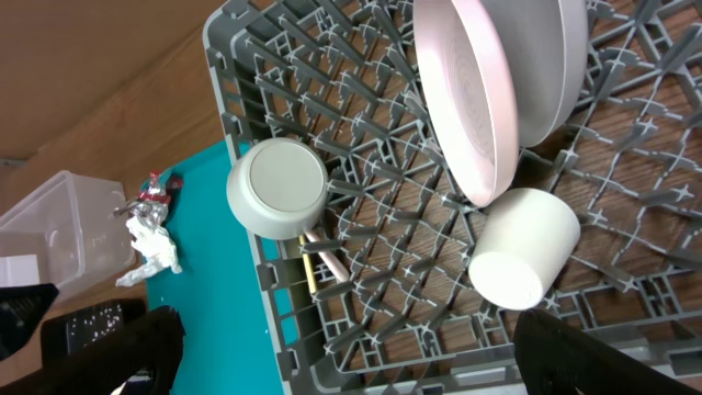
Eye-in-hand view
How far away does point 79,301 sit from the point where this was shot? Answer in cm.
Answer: Point 79,301 sits about 72 centimeters away.
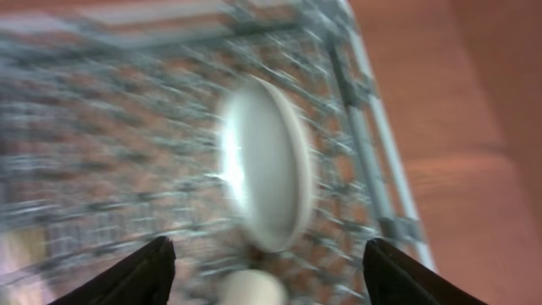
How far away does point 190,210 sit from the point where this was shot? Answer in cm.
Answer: Point 190,210 sits about 37 centimeters away.
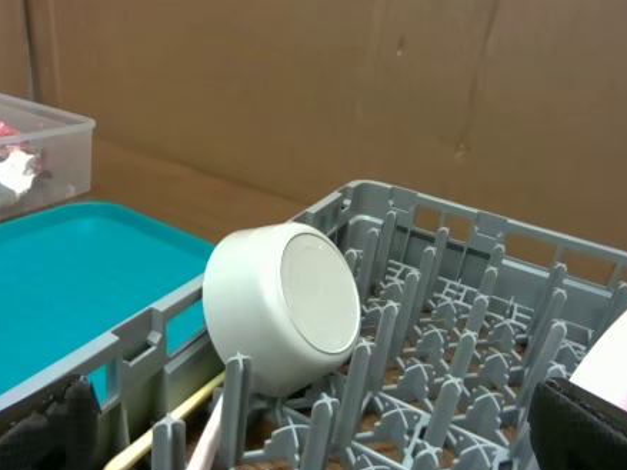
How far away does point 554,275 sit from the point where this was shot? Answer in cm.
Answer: Point 554,275 sits about 45 centimeters away.
